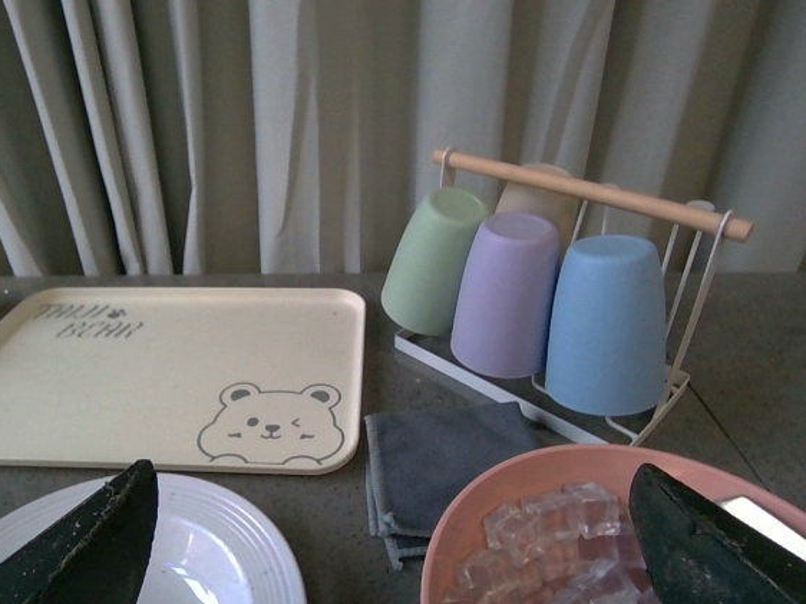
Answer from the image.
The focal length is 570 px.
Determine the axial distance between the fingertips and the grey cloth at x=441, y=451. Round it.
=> 25 cm.
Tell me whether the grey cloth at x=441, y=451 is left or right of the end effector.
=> Right.
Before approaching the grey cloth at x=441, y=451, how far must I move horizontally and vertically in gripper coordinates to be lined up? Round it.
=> Right: 6 cm / down: 20 cm.
